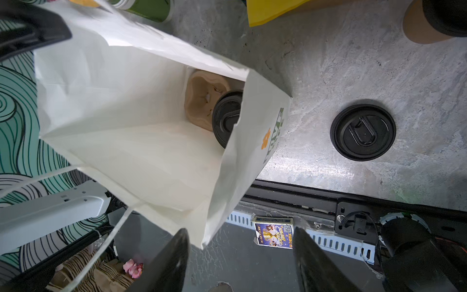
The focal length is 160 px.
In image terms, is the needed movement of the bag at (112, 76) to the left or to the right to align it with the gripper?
Right.

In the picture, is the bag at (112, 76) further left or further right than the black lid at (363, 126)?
Left.

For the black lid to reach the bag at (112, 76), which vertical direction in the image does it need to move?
Up.

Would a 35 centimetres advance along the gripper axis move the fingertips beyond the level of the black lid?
Yes.

